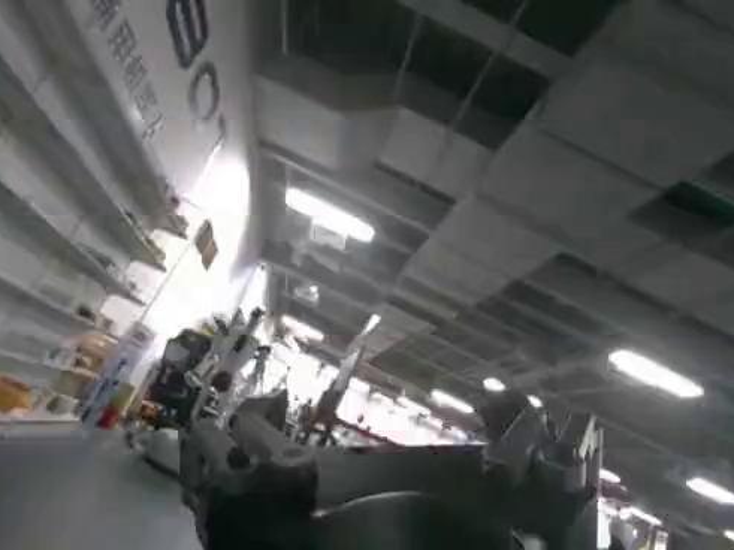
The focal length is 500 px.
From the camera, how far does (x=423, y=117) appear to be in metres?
4.436

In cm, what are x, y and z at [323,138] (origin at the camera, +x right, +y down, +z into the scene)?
(-45.1, -141.4, 516.2)

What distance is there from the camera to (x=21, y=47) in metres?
2.031

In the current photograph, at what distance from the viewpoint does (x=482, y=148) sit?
432.9 cm

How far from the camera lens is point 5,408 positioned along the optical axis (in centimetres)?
302.0

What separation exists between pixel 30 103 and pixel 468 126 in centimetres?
329.8

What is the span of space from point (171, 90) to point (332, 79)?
166.9 centimetres

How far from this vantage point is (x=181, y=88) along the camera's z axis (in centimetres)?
361.5

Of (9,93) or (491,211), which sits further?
(491,211)

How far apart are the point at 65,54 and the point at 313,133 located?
3171mm

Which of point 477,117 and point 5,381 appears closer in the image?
point 5,381

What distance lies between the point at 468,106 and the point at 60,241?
3.308 meters

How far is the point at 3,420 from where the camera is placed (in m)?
2.945

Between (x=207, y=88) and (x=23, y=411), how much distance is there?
2.698 metres

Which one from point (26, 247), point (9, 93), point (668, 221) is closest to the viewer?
point (9, 93)

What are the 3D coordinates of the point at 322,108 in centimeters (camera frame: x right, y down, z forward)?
(-42.2, -155.8, 466.5)

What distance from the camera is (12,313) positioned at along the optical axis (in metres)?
3.004

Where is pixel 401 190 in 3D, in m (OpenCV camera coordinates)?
(0.395, -0.971, 5.752)

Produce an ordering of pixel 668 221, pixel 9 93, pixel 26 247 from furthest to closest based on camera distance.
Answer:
1. pixel 668 221
2. pixel 26 247
3. pixel 9 93

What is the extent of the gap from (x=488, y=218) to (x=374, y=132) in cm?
140.2

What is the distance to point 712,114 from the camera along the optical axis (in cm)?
262.5

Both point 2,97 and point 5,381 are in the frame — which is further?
point 5,381

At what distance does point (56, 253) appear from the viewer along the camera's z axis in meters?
2.972
